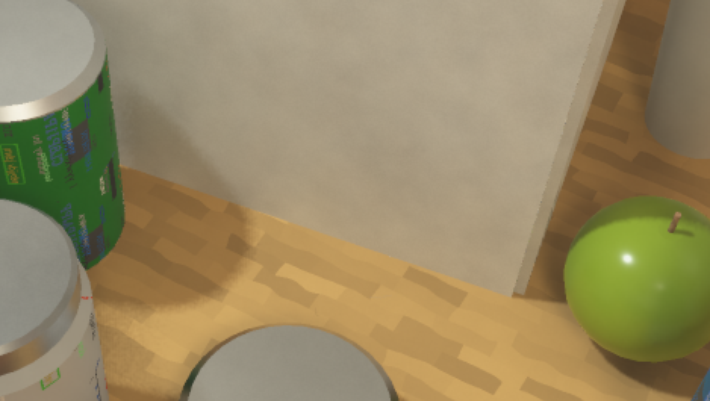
### What distance is there between the spot at pixel column 678, row 342 and the spot at pixel column 662, row 321 (centimeters)?
1.4 cm

### Tell me the distance from the viewpoint to the spot at pixel column 271, row 197. (Unit: centimeters)
53.7 cm

### If I'm looking through this camera, how far away is the spot at pixel column 678, row 342 (centimeters)?
47.5 cm

